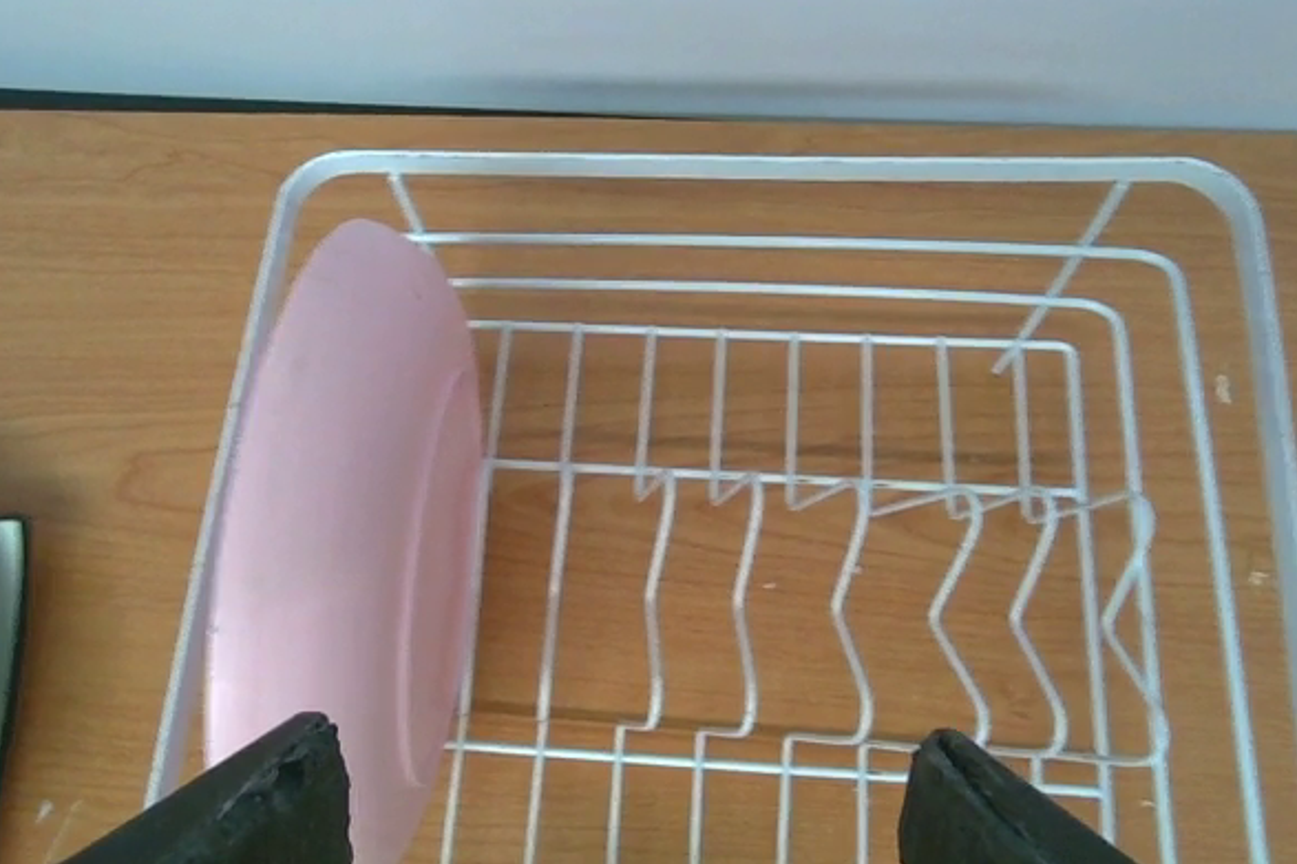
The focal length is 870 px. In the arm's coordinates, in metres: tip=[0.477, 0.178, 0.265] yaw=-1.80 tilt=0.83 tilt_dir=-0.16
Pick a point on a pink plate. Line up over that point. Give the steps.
Pink plate: at (348, 533)
Spot straight below the gripper: (690, 768)
Gap right in the image ~ -0.064 m
Gap up in the image ~ 0.046 m
Image right, in the arm's axes = (cos(yaw), sin(yaw)) = (cos(-1.80), sin(-1.80)) = (-0.227, -0.974)
Image up, in the arm's axes = (-sin(yaw), cos(yaw)) = (0.974, -0.227)
Move = gap right * image right + gap up * image up = -0.064 * (-0.227, -0.974) + 0.046 * (0.974, -0.227) = (0.059, 0.052) m
New position = tip + move = (0.477, 0.178) + (0.059, 0.052) = (0.536, 0.230) m
Length of the move = sqrt(0.059**2 + 0.052**2) = 0.079 m
Lined up before the move (within 0.02 m)? 0.079 >= 0.02, so no
